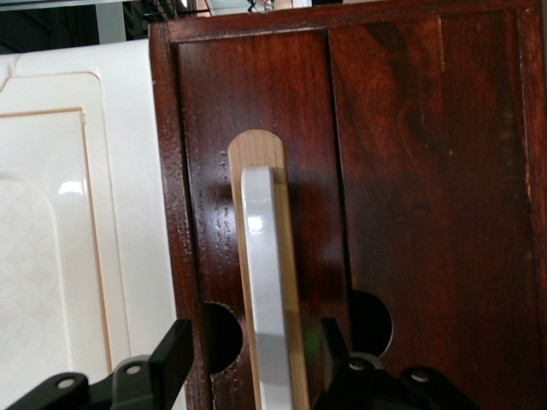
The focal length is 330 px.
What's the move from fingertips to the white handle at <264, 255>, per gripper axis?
Right 0.3 inches, up 1.3 inches and back 0.4 inches
